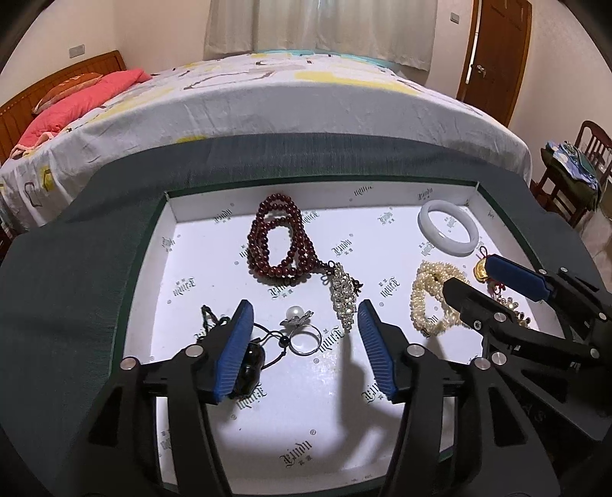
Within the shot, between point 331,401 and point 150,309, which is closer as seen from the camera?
point 331,401

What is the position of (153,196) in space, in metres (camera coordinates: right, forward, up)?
(-0.185, 0.237, 0.061)

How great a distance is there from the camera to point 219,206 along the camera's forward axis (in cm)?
19.4

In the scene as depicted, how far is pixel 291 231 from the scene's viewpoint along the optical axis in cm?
19.4

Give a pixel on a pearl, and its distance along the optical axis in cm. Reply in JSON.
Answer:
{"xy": [295, 314], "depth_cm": 14.2}

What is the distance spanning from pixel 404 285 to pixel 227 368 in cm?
13.7

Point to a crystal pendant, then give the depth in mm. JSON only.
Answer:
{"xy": [342, 294], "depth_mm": 153}

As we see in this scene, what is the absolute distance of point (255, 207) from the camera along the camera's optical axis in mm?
201

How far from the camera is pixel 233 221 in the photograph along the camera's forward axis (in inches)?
7.83

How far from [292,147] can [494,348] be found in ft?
1.091

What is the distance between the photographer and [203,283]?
0.157 metres

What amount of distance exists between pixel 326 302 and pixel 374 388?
65 mm

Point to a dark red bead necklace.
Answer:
(253, 245)

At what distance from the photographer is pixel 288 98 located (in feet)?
1.139

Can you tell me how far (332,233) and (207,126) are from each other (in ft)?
1.102

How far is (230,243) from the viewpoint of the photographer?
7.20 inches

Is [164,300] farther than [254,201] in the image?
No

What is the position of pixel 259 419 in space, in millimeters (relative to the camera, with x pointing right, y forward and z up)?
(-26, 102, -95)

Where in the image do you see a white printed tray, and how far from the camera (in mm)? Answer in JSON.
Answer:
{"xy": [207, 275], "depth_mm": 162}

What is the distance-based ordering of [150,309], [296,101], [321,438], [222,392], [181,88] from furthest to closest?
[181,88], [296,101], [150,309], [321,438], [222,392]

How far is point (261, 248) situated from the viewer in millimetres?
169

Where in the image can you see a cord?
(251, 367)
